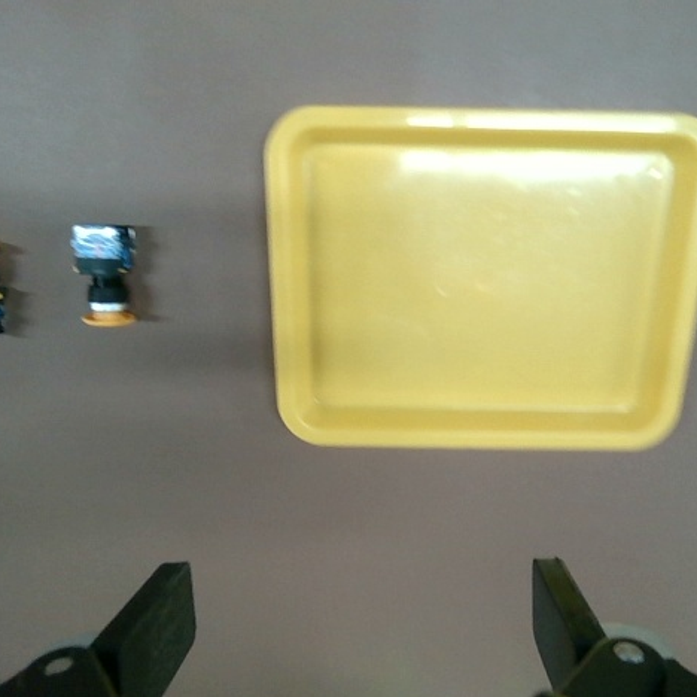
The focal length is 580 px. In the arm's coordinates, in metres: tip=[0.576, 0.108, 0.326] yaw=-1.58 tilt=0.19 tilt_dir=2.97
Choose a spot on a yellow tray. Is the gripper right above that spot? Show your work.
Yellow tray: at (489, 274)
Where the gripper would land: (395, 314)
Offset right in the image ≈ 0.077 m
Offset up in the image ≈ 0.033 m
Image right, in the arm's axes = (cos(yaw), sin(yaw)) = (cos(-1.58), sin(-1.58)) = (-0.009, -1.000)
Image up, in the arm's axes = (-sin(yaw), cos(yaw)) = (1.000, -0.009)
Move = offset right × image right + offset up × image up = 0.077 × (-0.009, -1.000) + 0.033 × (1.000, -0.009) = (0.032, -0.077) m
Target = tip + move = (0.576, 0.108) + (0.032, -0.077) = (0.608, 0.031) m
Distance to move = √(0.032² + (-0.077)²) = 0.083 m
Lined up (within 0.02 m)? 0.083 ≥ 0.02, so no
